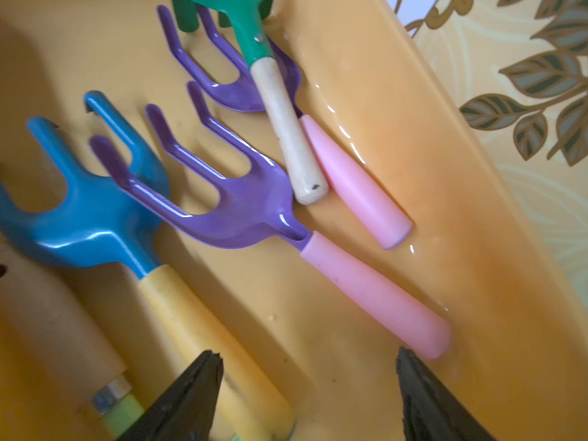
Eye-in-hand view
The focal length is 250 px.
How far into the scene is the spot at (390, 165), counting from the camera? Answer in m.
0.175 metres.
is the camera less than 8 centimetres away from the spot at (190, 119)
No.
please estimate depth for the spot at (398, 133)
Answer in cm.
16.4 centimetres.
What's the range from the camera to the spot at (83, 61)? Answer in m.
0.174 metres.
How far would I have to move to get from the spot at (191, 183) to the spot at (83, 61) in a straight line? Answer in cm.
10.9 centimetres.
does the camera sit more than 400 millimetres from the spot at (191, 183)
No.
